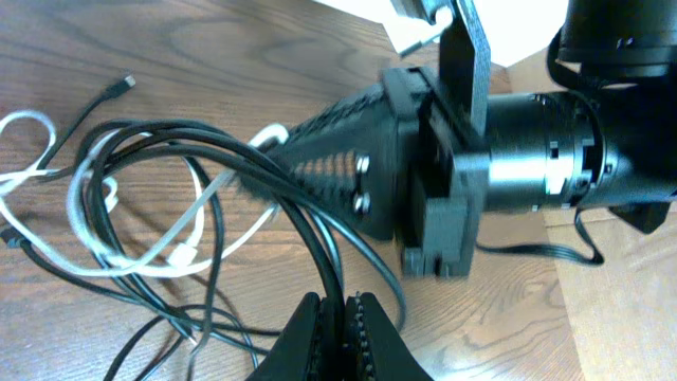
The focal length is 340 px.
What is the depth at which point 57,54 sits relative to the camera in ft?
0.96

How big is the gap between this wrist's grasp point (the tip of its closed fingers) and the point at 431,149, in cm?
7.0

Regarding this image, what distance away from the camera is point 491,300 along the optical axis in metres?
0.61

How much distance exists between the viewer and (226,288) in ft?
1.11

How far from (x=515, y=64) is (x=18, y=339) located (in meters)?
0.99

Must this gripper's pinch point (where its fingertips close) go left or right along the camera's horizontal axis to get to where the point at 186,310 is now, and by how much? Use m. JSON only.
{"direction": "left", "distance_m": 0.141}

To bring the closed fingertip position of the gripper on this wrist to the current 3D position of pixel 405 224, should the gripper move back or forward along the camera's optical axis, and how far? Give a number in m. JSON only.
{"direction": "forward", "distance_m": 0.052}

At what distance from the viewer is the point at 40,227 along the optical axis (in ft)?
0.86

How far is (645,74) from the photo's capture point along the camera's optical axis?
0.13 metres

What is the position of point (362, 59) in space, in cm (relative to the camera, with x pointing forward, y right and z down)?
(53.3, 3.3, -20.4)

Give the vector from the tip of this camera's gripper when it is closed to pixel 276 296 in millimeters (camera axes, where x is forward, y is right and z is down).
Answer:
(274, -68, 80)

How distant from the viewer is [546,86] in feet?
2.61

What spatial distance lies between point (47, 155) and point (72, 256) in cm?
8.4

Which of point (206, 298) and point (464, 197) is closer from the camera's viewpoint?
point (464, 197)

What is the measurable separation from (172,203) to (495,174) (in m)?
0.29

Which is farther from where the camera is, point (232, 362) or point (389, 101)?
point (232, 362)

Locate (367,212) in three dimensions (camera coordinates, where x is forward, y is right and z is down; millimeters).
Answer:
(154, 12, 9)

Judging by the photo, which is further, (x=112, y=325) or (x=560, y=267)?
(x=560, y=267)

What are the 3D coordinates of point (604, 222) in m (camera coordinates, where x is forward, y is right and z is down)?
(0.726, 0.563, 0.067)

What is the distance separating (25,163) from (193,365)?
0.22m

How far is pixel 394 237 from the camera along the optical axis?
156mm

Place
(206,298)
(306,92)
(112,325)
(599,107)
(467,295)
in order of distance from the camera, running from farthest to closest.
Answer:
1. (467,295)
2. (306,92)
3. (206,298)
4. (112,325)
5. (599,107)

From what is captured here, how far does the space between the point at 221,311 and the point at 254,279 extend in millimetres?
44

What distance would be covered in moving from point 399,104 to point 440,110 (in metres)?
0.02

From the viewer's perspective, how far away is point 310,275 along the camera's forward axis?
1.310ft

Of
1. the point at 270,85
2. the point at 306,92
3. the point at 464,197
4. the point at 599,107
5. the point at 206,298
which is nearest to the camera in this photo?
the point at 464,197

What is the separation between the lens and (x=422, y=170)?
0.426 ft
